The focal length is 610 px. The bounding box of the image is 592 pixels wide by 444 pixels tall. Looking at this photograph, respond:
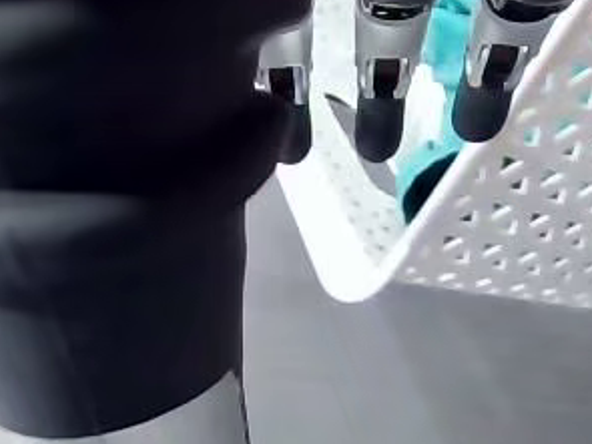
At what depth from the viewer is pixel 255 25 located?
0.175ft

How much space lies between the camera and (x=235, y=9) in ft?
0.167

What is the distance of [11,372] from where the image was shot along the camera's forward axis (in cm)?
5.7

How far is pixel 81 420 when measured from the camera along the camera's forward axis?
6.0cm

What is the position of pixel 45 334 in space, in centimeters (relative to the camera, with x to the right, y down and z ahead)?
(-2.3, 1.0, 5.5)

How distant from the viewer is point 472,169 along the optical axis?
0.179 meters

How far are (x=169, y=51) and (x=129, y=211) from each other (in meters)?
0.013

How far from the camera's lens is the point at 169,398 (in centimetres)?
6.2

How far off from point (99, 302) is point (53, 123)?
16 millimetres

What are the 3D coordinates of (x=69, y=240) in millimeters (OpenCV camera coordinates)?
(-19, 2, 51)

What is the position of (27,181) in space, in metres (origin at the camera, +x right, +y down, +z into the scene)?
(-0.021, -0.003, 0.050)

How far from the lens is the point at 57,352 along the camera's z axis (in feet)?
0.183

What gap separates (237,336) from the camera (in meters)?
0.068

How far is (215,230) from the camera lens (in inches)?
2.30
